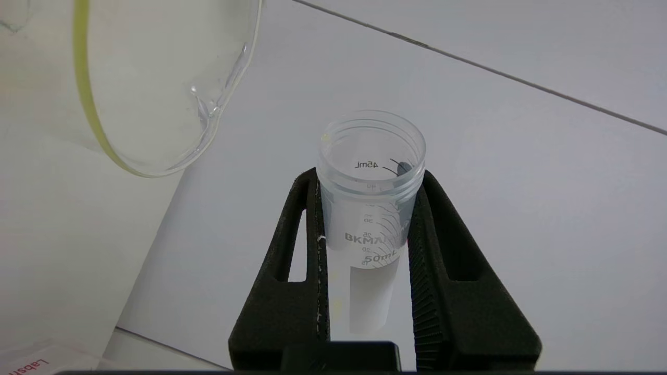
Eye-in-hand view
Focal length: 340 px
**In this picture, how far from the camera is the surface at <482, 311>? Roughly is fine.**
10cm.

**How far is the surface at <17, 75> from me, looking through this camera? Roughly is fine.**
15cm.

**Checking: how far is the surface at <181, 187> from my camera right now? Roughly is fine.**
35cm.

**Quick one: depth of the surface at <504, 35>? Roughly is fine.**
39cm.

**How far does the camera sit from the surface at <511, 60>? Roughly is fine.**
39cm.

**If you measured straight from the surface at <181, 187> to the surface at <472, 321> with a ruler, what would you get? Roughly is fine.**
33cm.

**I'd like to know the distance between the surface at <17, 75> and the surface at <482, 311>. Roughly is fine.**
21cm.

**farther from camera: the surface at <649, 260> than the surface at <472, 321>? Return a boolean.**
True

